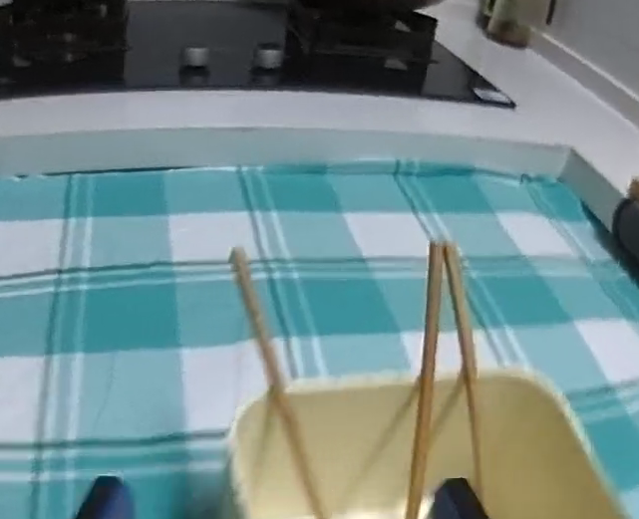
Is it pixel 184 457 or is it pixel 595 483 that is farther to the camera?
pixel 184 457

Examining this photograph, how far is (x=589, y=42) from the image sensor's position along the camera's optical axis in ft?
3.171

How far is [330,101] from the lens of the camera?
694mm

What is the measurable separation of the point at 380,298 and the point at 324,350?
0.082 m

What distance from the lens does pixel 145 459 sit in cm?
34.8

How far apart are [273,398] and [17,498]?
18.4 centimetres

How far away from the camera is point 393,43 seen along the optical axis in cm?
84.6

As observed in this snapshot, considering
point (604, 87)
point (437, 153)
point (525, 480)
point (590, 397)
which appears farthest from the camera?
point (604, 87)

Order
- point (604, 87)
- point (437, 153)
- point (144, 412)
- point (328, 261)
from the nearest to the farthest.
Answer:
point (144, 412) < point (328, 261) < point (437, 153) < point (604, 87)

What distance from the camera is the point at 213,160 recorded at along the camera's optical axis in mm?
622

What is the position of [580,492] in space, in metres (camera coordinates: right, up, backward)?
(0.122, -0.103, -0.250)

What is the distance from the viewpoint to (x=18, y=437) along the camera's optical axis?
340 mm

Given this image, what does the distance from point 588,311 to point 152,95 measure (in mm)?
502

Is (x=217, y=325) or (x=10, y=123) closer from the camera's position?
(x=217, y=325)

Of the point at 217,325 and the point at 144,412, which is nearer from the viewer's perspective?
the point at 144,412

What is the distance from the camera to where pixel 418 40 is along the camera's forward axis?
84.8 centimetres

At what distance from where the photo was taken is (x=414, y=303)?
0.508 metres

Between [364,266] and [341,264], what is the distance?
20mm

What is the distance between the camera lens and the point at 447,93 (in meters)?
0.773

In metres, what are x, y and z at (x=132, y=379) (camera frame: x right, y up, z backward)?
(-0.127, -0.080, -0.397)

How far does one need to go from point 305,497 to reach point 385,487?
0.145 feet

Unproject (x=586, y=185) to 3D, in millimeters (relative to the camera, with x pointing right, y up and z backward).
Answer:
(325, 96, -698)

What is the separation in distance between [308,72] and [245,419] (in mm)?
591
